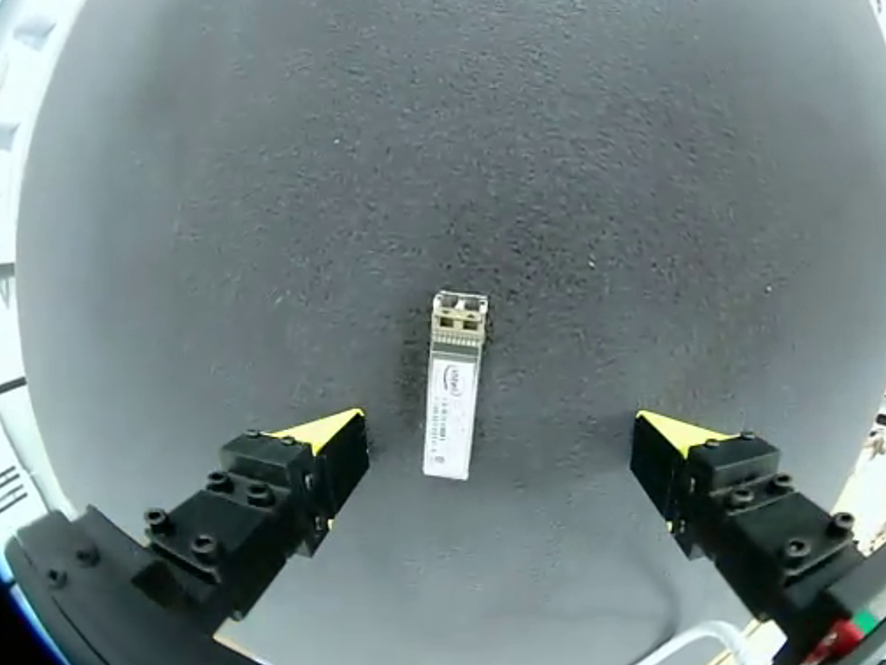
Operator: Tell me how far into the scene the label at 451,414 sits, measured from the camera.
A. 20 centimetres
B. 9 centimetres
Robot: B
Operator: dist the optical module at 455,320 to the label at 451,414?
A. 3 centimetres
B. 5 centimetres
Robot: A
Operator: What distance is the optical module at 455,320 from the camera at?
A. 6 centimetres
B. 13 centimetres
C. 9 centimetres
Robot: C
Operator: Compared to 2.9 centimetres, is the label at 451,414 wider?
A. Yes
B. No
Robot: B
